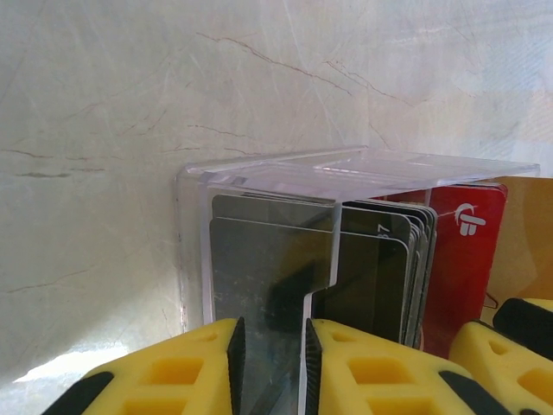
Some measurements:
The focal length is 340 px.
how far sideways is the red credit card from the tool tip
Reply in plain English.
It's 6.1 centimeters to the right.
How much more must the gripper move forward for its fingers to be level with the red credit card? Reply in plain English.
2.6 centimeters in the pointing direction.
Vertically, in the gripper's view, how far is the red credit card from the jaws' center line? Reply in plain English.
About 2.6 centimeters up.
